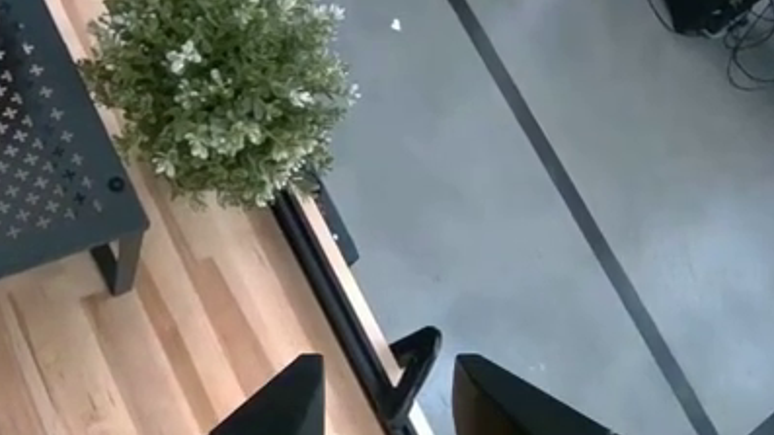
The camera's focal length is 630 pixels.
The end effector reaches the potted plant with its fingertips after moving 91 mm left, 36 mm up and 338 mm forward.
